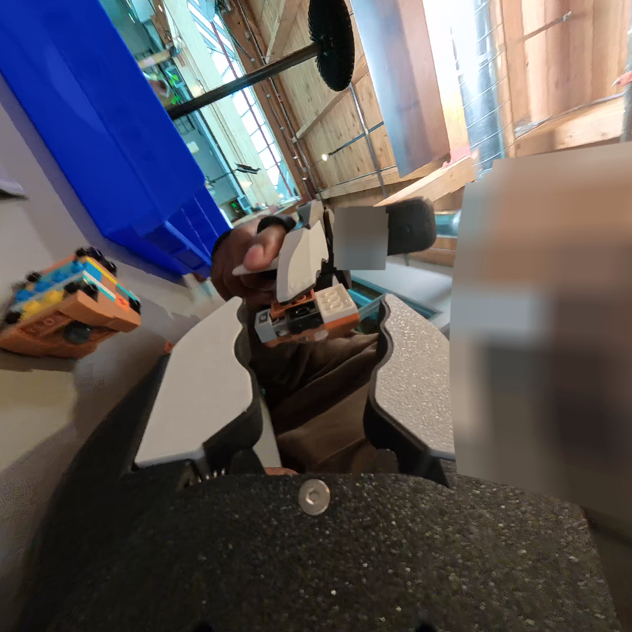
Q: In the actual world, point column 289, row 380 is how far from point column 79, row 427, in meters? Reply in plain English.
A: Point column 79, row 427 lies at a distance from point column 289, row 380 of about 0.322 meters.
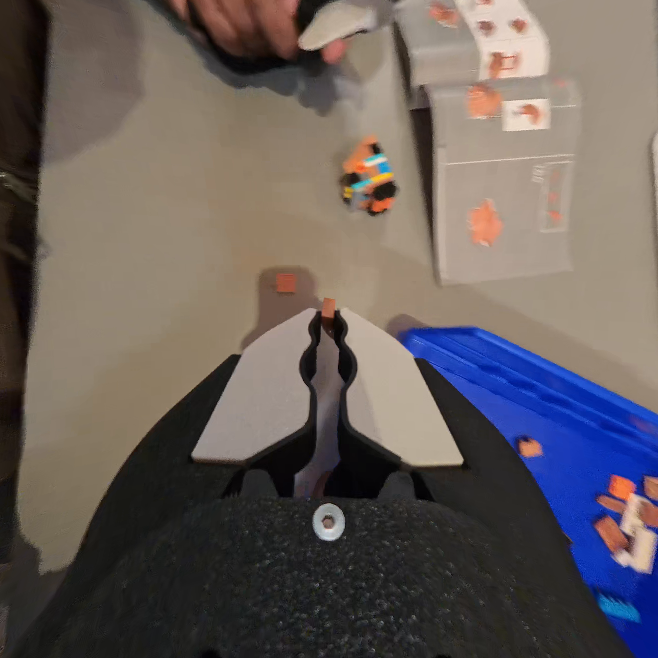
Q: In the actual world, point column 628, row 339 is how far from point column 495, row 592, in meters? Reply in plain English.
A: Point column 495, row 592 lies at a distance from point column 628, row 339 of about 0.325 meters.
